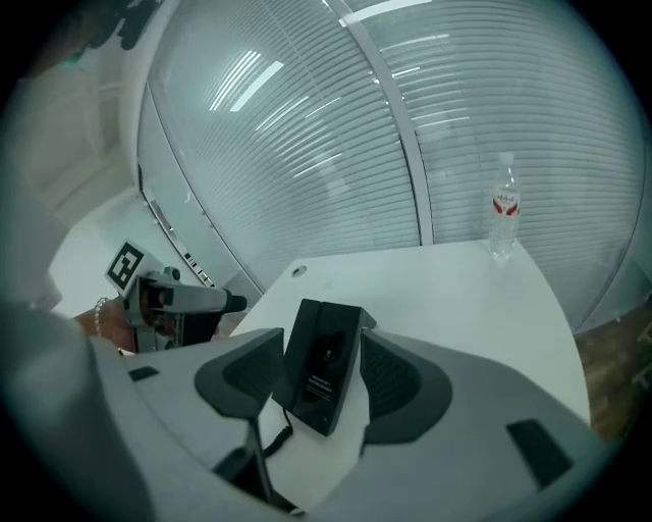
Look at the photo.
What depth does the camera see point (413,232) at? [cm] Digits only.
46
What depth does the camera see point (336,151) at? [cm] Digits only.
40
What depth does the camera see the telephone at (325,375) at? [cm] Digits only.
19
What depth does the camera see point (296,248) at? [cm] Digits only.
70
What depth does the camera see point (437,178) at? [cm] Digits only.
33
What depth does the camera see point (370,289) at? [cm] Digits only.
38
